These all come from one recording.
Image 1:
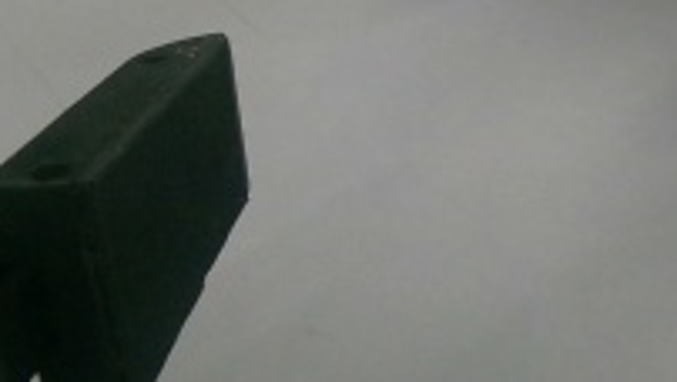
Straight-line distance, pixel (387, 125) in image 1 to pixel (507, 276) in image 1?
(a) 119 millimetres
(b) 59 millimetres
(b)
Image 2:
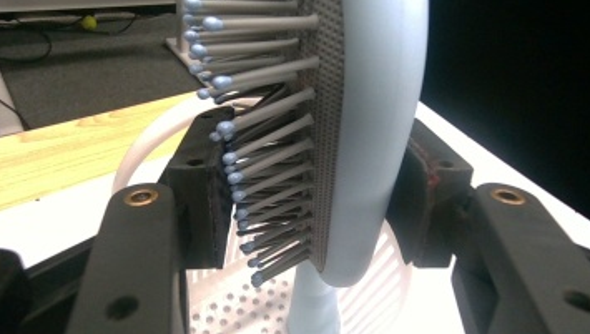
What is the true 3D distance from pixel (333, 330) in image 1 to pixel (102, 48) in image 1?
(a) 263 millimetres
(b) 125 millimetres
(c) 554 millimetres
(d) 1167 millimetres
(b)
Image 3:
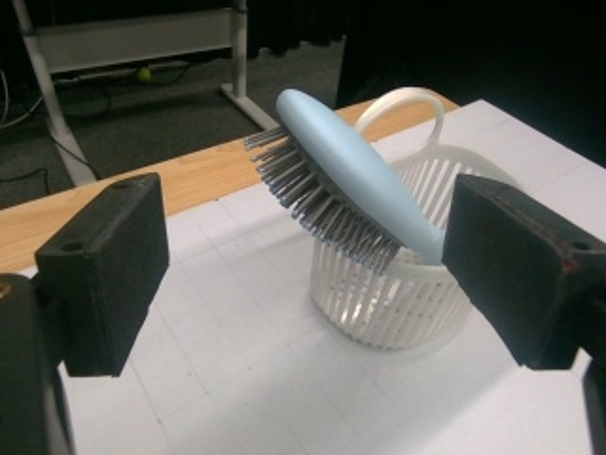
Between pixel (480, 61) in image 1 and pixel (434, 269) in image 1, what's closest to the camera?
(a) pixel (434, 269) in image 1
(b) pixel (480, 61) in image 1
(a)
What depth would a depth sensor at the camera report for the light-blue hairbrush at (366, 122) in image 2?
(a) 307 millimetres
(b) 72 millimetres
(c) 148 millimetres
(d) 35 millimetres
(b)
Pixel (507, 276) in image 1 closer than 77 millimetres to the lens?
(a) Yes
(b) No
(b)
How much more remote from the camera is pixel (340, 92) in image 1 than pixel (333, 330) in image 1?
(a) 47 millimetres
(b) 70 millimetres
(a)
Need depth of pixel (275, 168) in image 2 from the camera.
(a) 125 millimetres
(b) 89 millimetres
(b)
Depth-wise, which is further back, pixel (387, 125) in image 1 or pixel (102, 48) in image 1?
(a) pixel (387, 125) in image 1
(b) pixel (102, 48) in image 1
(b)
